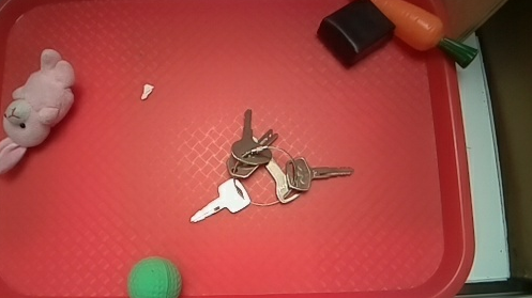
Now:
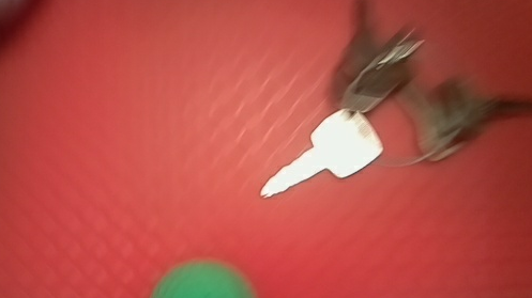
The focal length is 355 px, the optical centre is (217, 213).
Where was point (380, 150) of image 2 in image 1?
[247, 200]
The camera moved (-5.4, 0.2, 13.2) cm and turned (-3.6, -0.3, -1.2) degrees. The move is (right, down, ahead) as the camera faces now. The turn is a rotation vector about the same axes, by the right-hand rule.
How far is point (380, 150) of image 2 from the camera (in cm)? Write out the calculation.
Match in image 1: (247, 200)
Lens distortion: small
Without the rotation = (247, 200) rotated by (3.6, 0.3, 1.2) degrees = (250, 178)
Disparity in x = 250 − 380 = -130 px
Pixels from centre = 250 − 217 = 33 px
Depth = (focal length × move right − pixels from centre × move ahead) / disparity = (355 × (-5.4) − 33 × 13.2) / (-130) = (-1917 − 435.6) / (-130) = -2352.6 / (-130) = 18.1 cm
